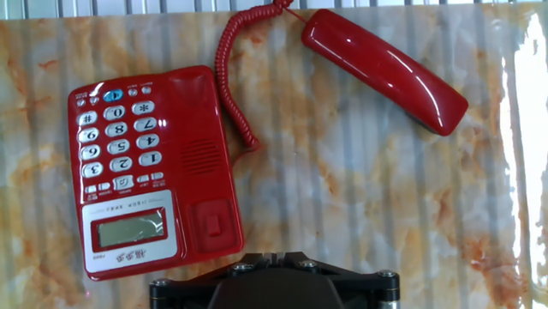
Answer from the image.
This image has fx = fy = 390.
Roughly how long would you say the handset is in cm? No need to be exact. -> 19 cm
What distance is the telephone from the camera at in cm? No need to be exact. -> 40 cm
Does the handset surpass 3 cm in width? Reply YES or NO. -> YES
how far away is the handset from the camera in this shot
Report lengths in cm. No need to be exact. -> 40 cm
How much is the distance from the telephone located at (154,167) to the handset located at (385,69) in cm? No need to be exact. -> 26 cm
